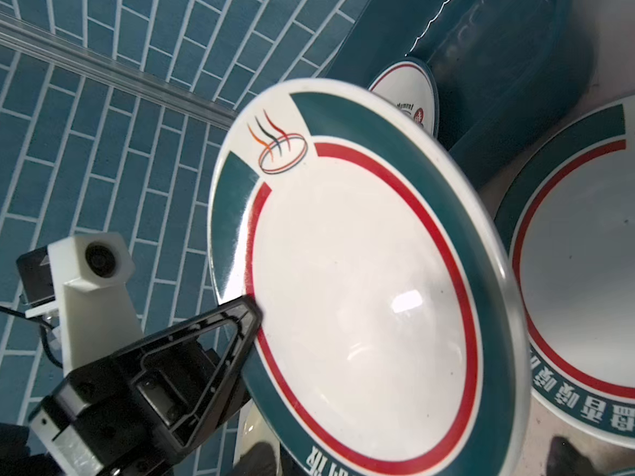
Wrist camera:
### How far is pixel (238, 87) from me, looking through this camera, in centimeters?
In this image, the depth of pixel (238, 87) is roughly 78.8cm.

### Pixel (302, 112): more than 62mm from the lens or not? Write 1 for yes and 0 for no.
1

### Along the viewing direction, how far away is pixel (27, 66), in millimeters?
Seen from the camera, pixel (27, 66) lies at a depth of 749mm.

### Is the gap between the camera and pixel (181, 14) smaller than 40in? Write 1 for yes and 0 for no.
1

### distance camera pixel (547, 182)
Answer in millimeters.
Relative to the camera, pixel (547, 182) sits at a depth of 228mm.

